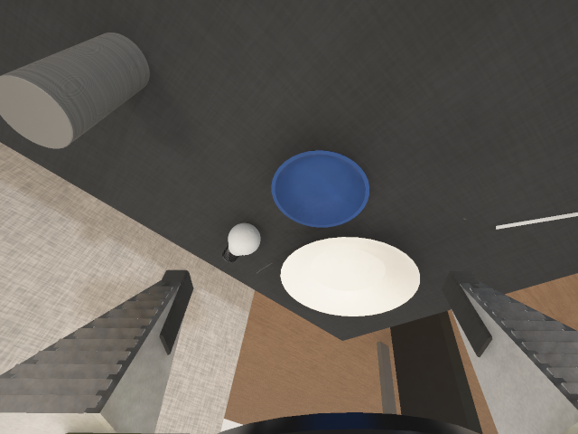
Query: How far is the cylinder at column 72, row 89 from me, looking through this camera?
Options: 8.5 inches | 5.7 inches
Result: 5.7 inches
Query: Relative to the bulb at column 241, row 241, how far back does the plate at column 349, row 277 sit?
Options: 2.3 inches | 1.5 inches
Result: 2.3 inches
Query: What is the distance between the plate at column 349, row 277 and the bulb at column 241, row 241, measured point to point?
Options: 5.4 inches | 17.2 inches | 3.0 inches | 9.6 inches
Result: 5.4 inches
